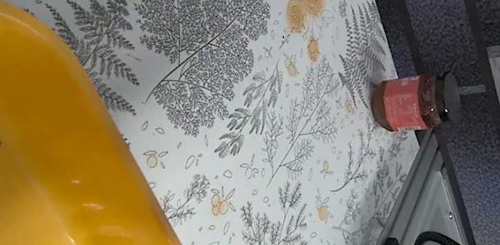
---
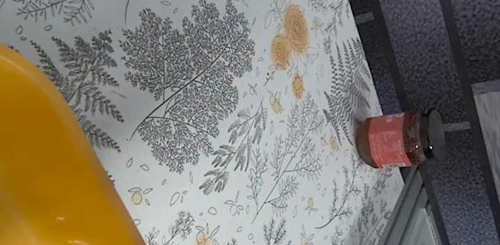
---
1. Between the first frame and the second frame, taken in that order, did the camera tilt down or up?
Up.
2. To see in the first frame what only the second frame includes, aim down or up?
Up.
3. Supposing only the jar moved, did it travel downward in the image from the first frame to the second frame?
Yes.
